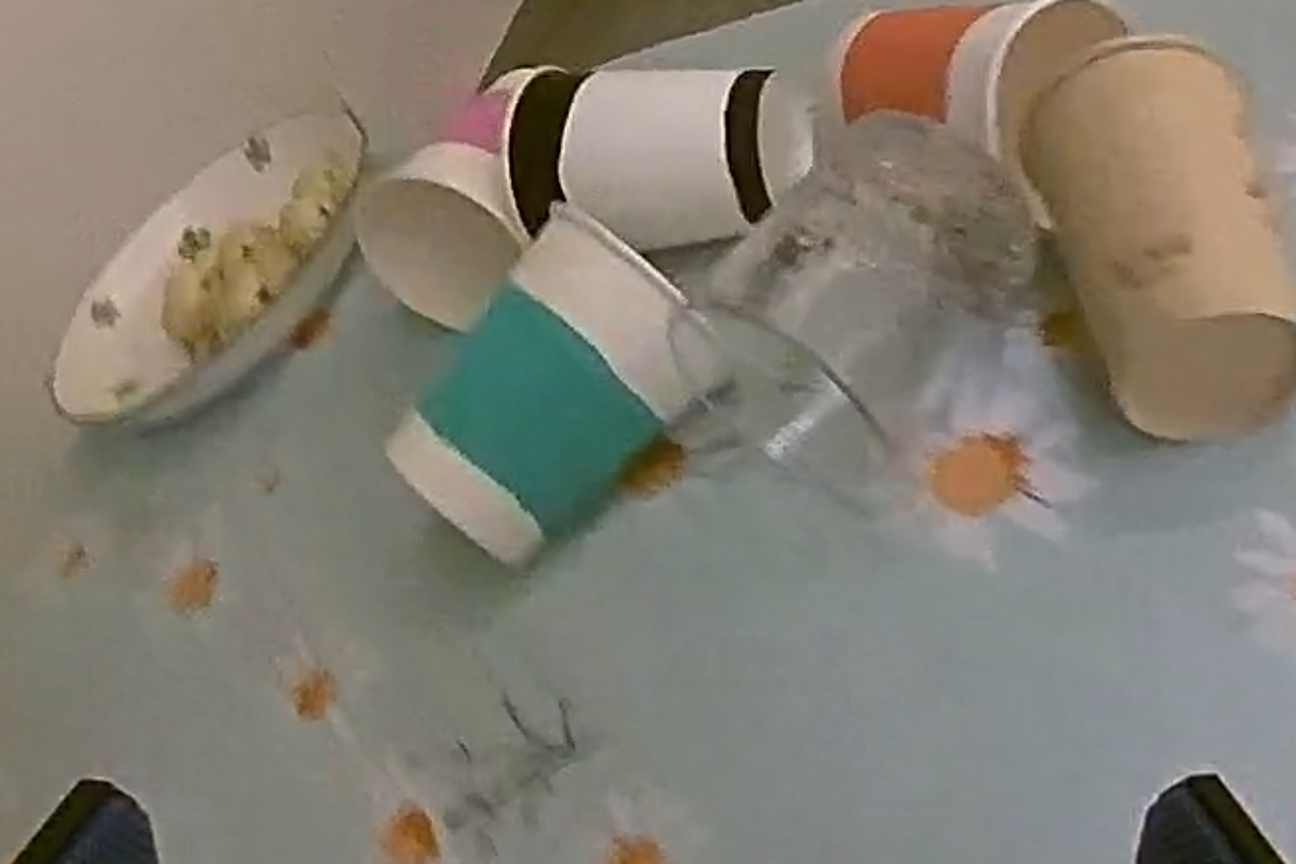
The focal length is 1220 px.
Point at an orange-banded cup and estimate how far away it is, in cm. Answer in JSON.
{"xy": [944, 62], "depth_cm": 32.6}
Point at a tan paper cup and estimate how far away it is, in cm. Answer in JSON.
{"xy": [1182, 236], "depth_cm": 25.9}
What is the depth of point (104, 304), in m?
0.619
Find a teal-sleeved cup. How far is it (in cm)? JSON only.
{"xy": [547, 399], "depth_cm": 34.3}
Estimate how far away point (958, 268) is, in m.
0.308
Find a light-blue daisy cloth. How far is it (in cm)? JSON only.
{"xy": [1053, 732], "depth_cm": 26.1}
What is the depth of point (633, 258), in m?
0.337
